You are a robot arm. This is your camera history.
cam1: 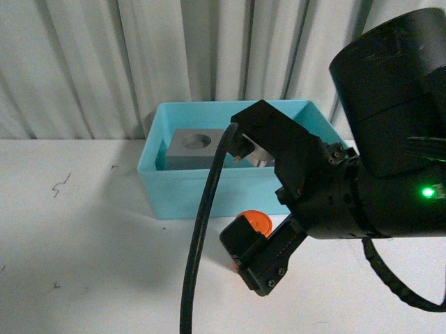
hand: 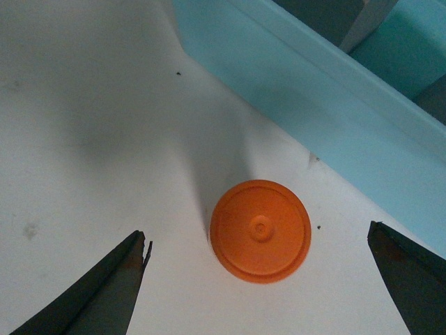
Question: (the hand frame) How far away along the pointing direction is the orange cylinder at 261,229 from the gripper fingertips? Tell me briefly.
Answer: 0.017 metres from the fingertips.

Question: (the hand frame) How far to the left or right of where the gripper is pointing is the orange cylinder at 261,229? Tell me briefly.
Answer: 0.009 metres to the right.

